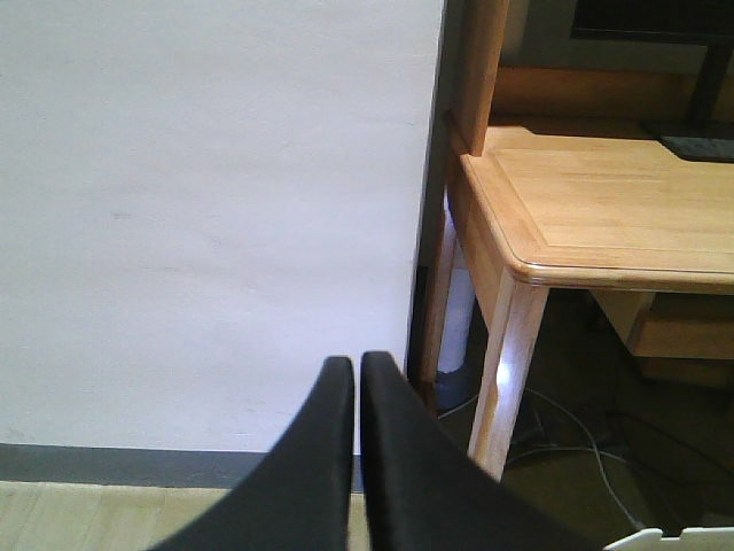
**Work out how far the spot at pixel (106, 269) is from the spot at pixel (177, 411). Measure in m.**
Estimated: 0.32 m.

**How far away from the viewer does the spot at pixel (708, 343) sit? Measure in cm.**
About 61 cm.

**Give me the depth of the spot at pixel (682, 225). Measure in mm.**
Estimated at 646 mm.

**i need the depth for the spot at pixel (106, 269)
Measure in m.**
Depth: 0.90 m.

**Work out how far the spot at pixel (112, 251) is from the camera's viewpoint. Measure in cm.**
Approximately 88 cm.

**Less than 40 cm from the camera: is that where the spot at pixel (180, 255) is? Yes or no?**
no

